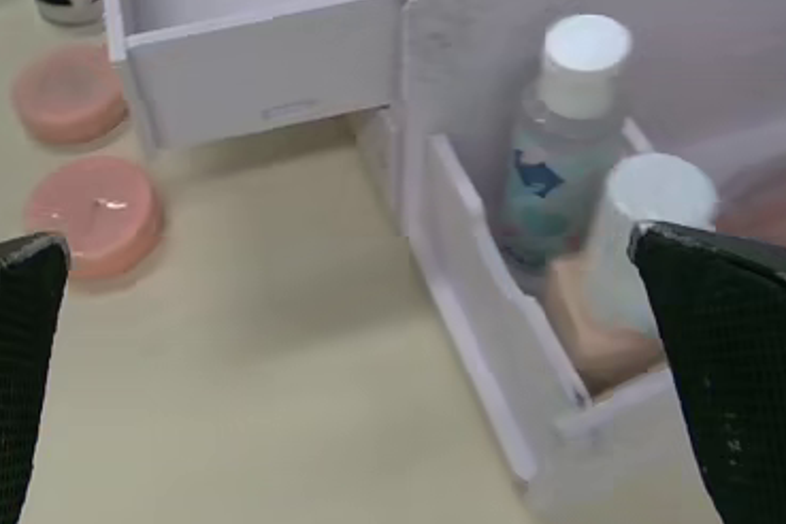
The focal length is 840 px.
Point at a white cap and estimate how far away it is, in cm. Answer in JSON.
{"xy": [586, 47], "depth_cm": 21.9}
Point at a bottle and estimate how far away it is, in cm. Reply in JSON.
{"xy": [567, 148], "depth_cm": 23.4}
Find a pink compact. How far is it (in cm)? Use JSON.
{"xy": [99, 201], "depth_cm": 34.1}
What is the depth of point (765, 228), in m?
0.242
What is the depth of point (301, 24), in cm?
24.9
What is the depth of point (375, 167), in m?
0.328
